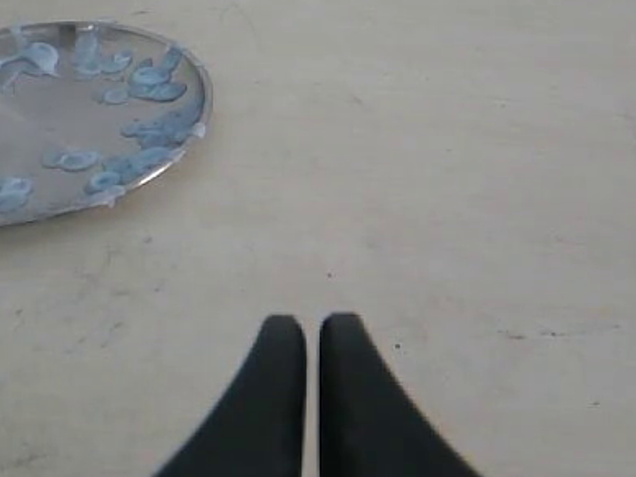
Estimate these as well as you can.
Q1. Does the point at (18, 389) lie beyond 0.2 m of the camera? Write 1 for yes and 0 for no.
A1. 1

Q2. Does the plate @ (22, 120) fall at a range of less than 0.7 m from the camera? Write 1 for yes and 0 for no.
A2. 1

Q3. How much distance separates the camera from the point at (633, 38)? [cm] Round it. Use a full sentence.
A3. The point at (633, 38) has a depth from the camera of 55 cm.

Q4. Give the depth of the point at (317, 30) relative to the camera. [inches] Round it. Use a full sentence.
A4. In camera coordinates, the point at (317, 30) has a depth of 22 in.

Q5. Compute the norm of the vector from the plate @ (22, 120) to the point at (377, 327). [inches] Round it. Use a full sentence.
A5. A string stretched from the plate @ (22, 120) to the point at (377, 327) would measure 10 in.

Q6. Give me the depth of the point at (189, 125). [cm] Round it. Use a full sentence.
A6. The point at (189, 125) lies at roughly 45 cm from the camera.

